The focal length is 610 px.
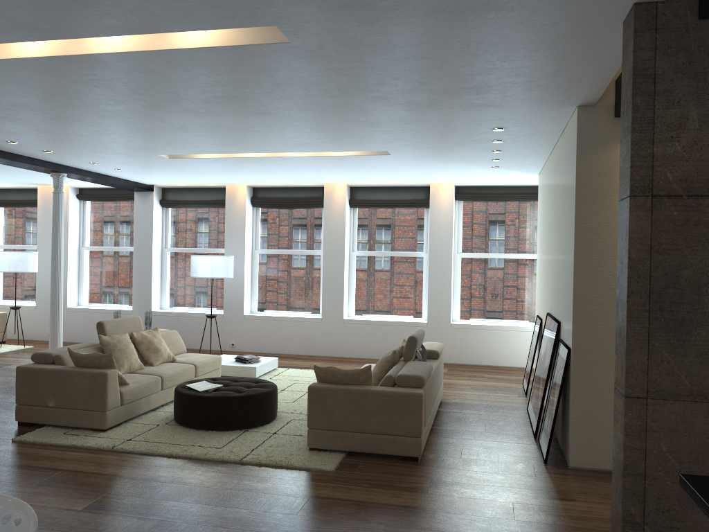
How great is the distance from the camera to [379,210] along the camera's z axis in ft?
35.7

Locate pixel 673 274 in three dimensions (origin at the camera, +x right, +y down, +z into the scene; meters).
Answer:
(1.58, 0.04, 3.03)

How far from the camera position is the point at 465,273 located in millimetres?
10523

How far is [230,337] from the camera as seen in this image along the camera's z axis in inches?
436

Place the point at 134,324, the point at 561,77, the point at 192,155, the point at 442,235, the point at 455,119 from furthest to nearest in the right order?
1. the point at 442,235
2. the point at 192,155
3. the point at 134,324
4. the point at 455,119
5. the point at 561,77

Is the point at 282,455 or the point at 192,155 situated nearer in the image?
the point at 282,455

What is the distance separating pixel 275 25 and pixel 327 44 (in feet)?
1.33

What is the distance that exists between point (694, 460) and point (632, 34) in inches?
84.2

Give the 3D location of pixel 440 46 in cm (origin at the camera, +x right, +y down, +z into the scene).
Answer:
(52, -134, 375)

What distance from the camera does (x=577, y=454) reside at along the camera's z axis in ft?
16.7

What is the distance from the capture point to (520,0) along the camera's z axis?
307cm

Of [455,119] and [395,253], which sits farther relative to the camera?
[395,253]

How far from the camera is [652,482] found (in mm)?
3056

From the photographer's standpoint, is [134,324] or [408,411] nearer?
[408,411]

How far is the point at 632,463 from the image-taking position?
3077mm

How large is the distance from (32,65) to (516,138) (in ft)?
14.7

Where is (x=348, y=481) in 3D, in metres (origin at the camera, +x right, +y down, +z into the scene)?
(-0.04, 1.64, 4.67)

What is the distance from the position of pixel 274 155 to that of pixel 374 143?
5.31ft

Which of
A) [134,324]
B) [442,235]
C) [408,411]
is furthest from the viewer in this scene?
[442,235]

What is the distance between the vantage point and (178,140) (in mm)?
6951

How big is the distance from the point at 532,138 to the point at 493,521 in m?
3.97

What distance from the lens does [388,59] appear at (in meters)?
4.00

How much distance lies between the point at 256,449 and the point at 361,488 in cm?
122
